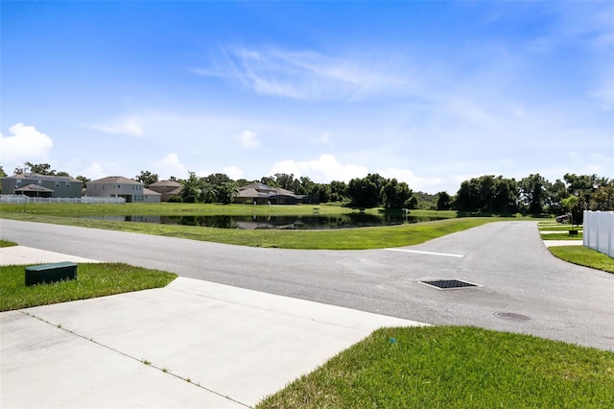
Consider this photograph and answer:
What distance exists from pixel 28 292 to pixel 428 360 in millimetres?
7365

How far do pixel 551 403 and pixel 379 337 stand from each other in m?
2.10

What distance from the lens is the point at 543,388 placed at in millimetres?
3744

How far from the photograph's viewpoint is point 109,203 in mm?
62531

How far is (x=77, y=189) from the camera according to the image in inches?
3002

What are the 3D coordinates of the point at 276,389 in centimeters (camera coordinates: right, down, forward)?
(-31, 188, 372)

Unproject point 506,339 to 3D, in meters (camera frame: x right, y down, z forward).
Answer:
(2.80, 1.90, 5.14)

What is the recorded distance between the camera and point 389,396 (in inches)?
139

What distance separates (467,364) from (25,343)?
18.3 feet

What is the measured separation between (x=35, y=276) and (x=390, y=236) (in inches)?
634

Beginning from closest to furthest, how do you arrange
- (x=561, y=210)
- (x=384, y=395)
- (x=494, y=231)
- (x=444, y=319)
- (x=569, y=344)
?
1. (x=384, y=395)
2. (x=569, y=344)
3. (x=444, y=319)
4. (x=494, y=231)
5. (x=561, y=210)

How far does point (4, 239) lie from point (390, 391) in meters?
18.6

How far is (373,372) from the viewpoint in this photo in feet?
13.2

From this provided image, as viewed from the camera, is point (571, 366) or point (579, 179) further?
point (579, 179)

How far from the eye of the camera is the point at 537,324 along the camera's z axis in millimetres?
6125

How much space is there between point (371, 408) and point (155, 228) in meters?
22.4

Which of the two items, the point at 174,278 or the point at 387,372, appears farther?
the point at 174,278

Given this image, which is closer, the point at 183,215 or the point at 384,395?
the point at 384,395

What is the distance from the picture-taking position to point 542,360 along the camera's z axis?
14.5 ft

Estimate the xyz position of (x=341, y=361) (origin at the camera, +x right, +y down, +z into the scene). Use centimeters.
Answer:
(40, 186, 433)

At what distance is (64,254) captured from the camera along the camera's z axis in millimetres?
12125

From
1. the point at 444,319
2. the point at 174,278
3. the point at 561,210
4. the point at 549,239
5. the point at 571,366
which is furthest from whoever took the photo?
the point at 561,210

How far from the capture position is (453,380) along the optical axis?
386cm
